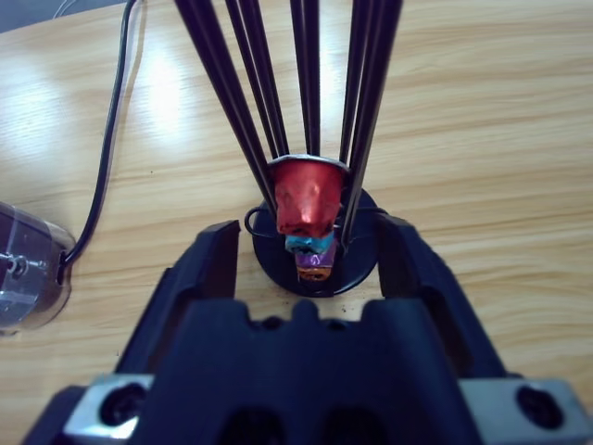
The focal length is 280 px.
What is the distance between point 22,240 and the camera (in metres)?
0.199

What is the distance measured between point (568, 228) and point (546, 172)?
53mm

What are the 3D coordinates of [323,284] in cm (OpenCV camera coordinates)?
(1.5, 3.8, 21.5)

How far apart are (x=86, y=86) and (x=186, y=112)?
135 mm

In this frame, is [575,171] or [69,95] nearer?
[575,171]

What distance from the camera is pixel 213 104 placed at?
289mm

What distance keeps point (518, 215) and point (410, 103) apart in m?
0.144

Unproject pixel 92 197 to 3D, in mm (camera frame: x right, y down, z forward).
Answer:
(-204, -37, 263)

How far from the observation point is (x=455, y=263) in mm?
223

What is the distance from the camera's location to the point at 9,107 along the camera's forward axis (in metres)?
0.311

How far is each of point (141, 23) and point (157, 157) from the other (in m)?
0.207

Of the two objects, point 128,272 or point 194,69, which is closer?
point 128,272

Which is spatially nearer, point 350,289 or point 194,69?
point 350,289

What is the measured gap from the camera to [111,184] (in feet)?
0.874

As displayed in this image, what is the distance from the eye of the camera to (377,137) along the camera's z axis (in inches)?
10.43

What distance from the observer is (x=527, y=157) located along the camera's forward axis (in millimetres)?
249

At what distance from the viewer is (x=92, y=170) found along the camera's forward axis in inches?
10.71
